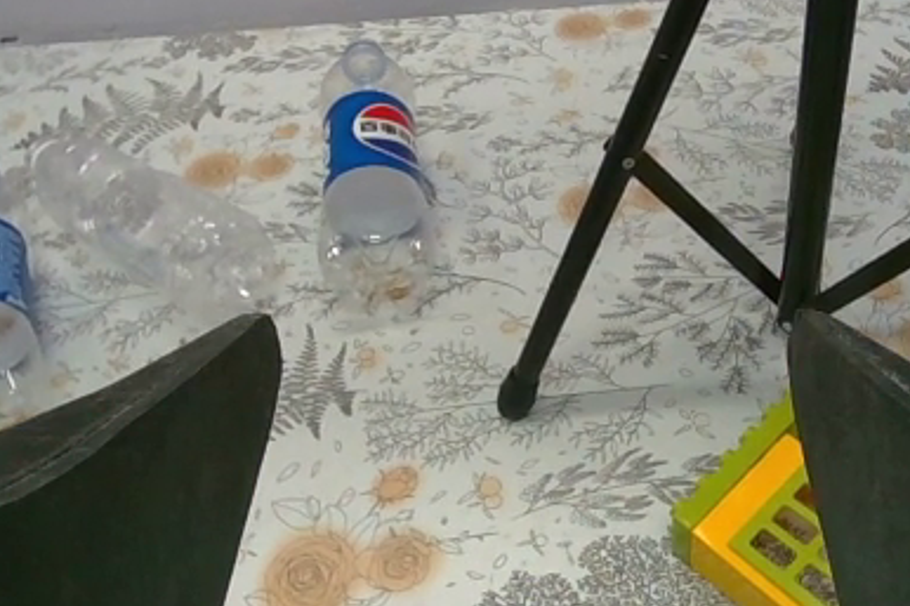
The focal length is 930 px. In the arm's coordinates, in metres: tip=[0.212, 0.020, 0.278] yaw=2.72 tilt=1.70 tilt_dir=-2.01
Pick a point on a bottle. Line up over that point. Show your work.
Bottle: at (376, 218)
Where the gripper would land: below the picture
Offset right in the picture ≈ -0.122 m
Offset up in the picture ≈ 0.293 m
Picture right, in the arm's axes = (cos(yaw), sin(yaw)) = (cos(2.72), sin(2.72)) = (-0.912, 0.409)
Picture up, in the arm's axes = (-sin(yaw), cos(yaw)) = (-0.409, -0.912)
Move = offset right × picture right + offset up × picture up = -0.122 × (-0.912, 0.409) + 0.293 × (-0.409, -0.912) = (-0.009, -0.317) m
New position = tip + move = (0.212, 0.020) + (-0.009, -0.317) = (0.203, -0.297) m
Length of the move = √((-0.009)² + (-0.317)²) = 0.317 m
Lined up before the move (within 0.02 m)? 0.317 ≥ 0.02, so no
